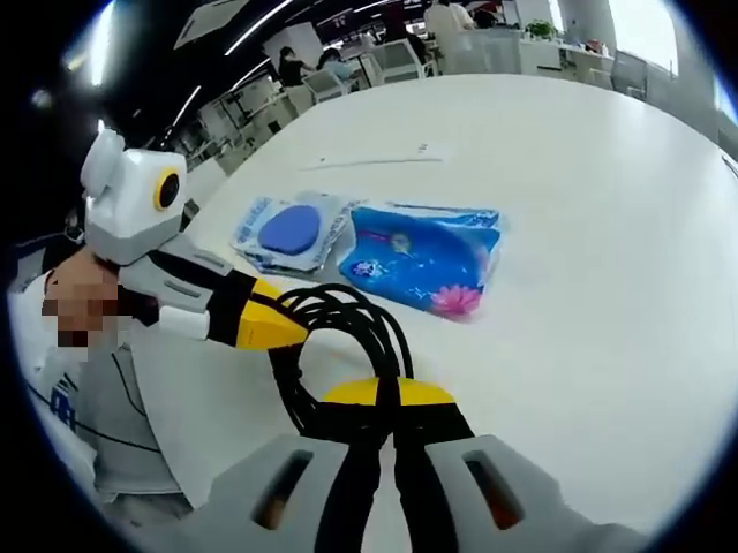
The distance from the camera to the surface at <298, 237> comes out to 0.28 m.
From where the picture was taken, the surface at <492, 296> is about 0.17 m away.
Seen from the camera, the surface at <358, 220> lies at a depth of 0.21 m.
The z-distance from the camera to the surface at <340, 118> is 0.59 m.
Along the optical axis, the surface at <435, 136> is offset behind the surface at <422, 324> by 0.17 m.
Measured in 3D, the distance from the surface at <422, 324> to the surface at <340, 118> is 0.64 m.
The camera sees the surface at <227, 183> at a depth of 0.64 m.
